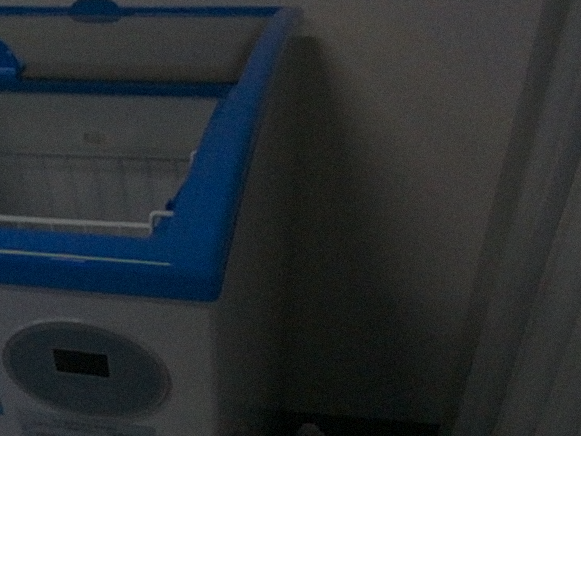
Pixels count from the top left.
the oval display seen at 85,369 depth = 40.8 cm
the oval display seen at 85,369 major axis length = 11.0 cm
